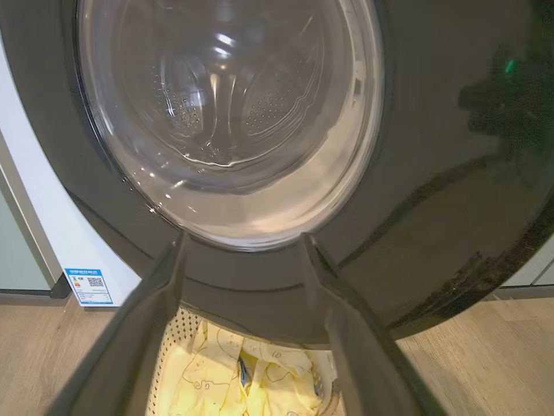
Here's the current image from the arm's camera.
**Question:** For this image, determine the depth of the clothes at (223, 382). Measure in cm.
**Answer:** 43.0 cm.

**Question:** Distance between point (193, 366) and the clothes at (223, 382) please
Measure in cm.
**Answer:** 6.8 cm.

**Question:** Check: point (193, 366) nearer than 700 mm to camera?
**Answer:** Yes.

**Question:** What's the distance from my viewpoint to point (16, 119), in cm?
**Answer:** 31.3 cm.

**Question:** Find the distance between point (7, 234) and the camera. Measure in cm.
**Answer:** 41.8 cm.

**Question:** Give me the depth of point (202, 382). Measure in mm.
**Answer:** 431 mm.

